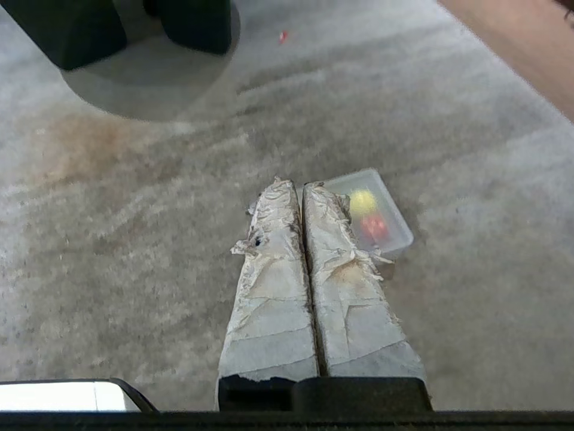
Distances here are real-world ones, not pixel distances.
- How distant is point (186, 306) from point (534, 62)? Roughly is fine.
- 115 cm
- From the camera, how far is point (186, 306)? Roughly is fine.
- 76 cm
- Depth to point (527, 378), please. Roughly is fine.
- 67 cm
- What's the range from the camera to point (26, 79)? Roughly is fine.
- 123 cm
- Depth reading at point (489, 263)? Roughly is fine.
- 78 cm
